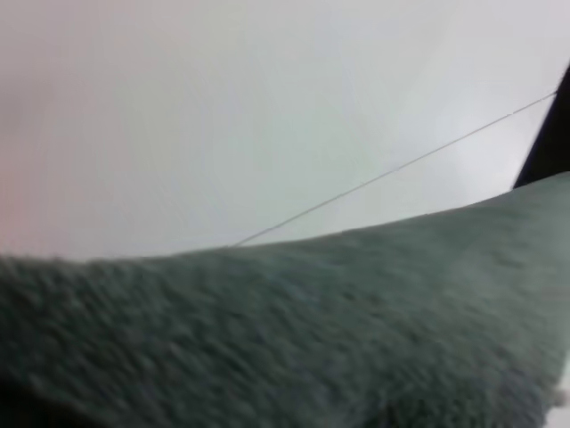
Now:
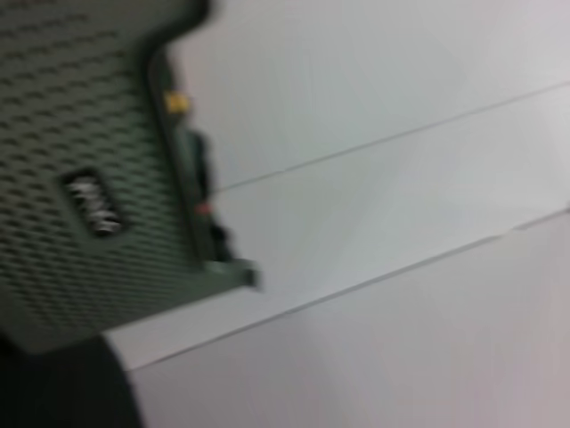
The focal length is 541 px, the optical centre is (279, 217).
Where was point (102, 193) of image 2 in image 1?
out of view
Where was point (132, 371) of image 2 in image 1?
out of view
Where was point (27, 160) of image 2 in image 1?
out of view
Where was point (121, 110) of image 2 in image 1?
out of view
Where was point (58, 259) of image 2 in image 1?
out of view
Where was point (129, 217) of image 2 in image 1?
out of view
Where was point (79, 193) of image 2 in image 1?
out of view
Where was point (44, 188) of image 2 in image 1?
out of view
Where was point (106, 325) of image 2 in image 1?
out of view
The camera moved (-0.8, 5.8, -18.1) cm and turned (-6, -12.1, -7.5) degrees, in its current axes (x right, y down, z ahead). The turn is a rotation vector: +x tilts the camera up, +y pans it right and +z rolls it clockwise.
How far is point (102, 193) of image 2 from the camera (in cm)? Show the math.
Same point in image 1: out of view, so can't triangulate
Depth by eye ≈ 29.5 cm
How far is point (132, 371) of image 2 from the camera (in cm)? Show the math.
Same point in image 1: out of view, so can't triangulate
Depth by eye ≈ 93.3 cm
